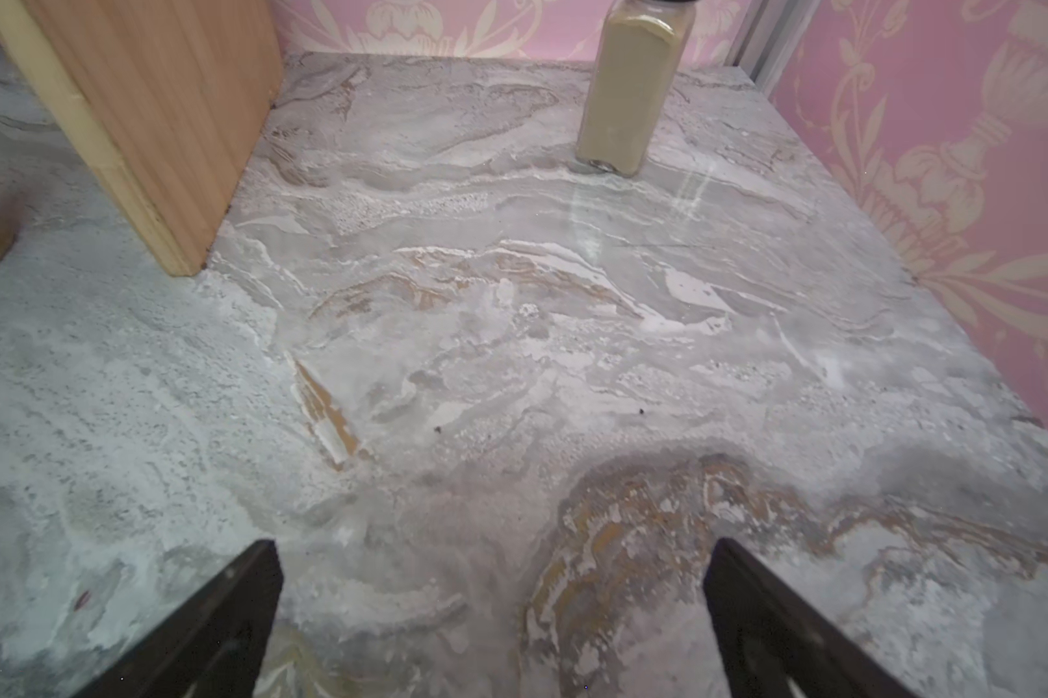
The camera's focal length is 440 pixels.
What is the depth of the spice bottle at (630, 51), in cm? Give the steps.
Actual size ≈ 4.4 cm
Opposite edges: (599, 41), (678, 67)
Size in pixels = √((678 - 599)² + (67 - 41)²) = 83 px
Distance = focal length · actual size / size in pixels = 440 · 4.4 / 83 = 23.3 cm
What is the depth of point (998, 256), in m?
0.26
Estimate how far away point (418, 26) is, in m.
0.37
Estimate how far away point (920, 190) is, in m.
0.29
